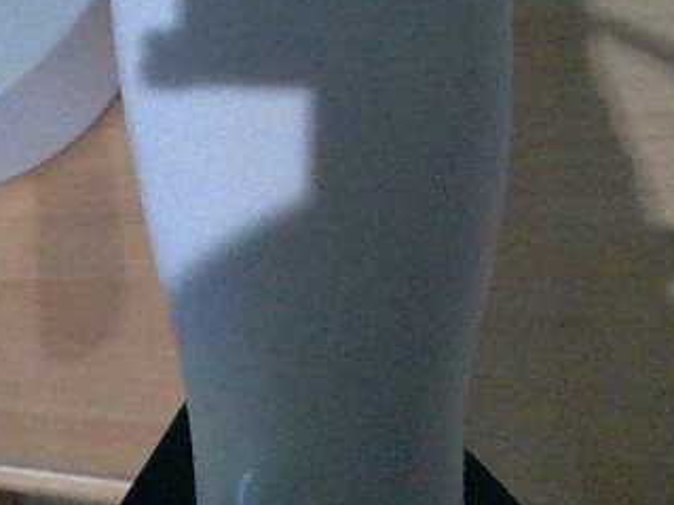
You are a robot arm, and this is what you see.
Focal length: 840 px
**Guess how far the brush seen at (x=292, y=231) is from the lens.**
6.8 cm

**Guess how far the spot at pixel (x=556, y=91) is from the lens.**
30.1 cm

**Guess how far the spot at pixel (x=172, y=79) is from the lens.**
7.0 cm

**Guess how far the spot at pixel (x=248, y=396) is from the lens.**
7.0 cm

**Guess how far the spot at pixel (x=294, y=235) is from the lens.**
6.8 cm

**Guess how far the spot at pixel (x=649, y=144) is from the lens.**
28.5 cm

